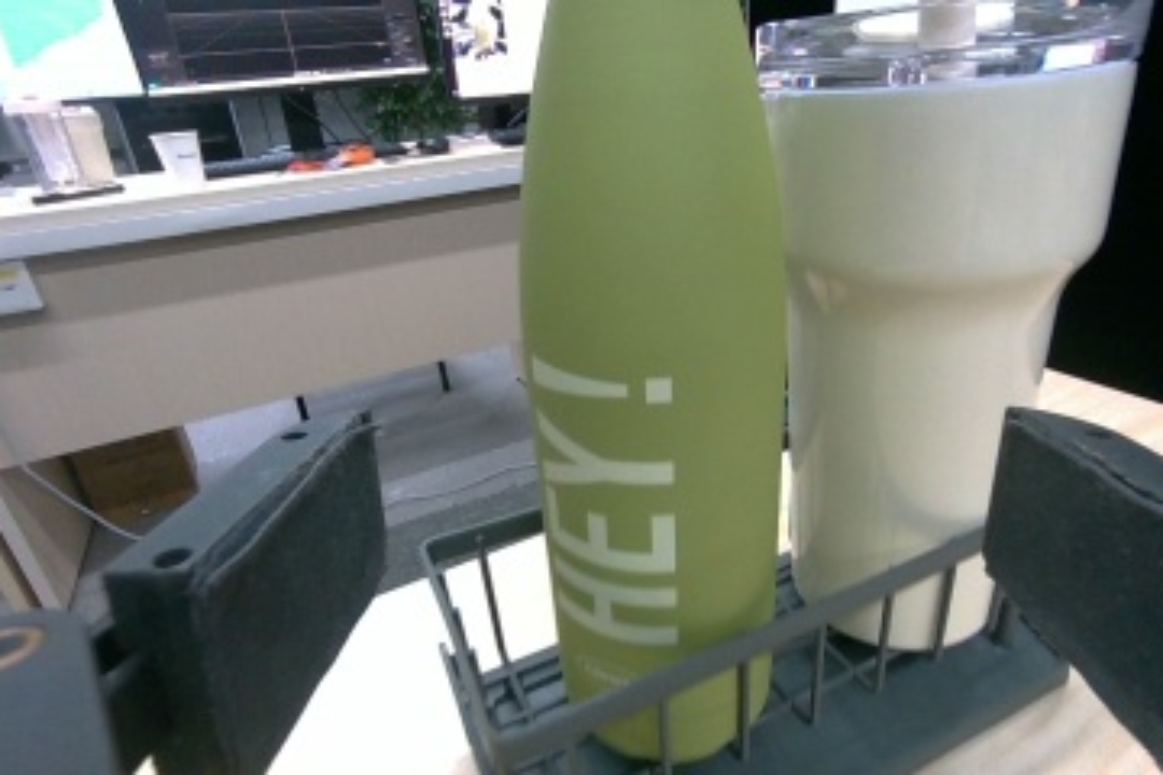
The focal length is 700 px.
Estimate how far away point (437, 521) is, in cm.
156.3
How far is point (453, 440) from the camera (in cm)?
190.3
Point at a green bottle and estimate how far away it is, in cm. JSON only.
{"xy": [657, 369], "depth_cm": 15.9}
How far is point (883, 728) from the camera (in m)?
0.262
